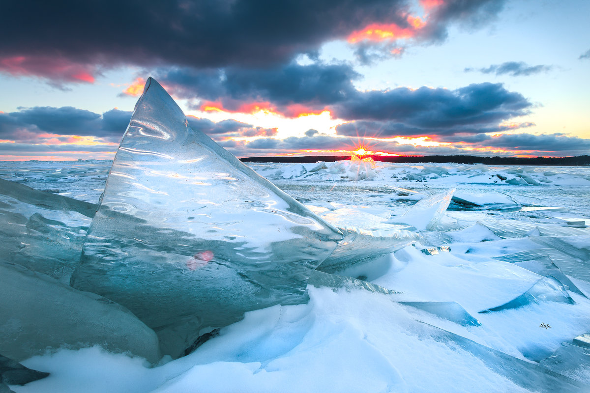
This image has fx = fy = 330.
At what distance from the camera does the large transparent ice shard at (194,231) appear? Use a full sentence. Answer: The distance between the lens and the large transparent ice shard at (194,231) is 1.074 metres.
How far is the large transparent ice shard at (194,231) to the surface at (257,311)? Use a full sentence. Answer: The 3D distance between the large transparent ice shard at (194,231) and the surface at (257,311) comes to 0.355 metres.
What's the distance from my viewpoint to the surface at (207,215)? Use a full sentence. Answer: The camera is separated from the surface at (207,215) by 1.094 metres.
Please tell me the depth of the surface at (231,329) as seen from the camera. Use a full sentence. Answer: In camera coordinates, the surface at (231,329) has a depth of 1.103 metres.
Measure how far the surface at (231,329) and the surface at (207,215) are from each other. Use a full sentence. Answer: The direct distance between the surface at (231,329) and the surface at (207,215) works out to 0.387 metres.
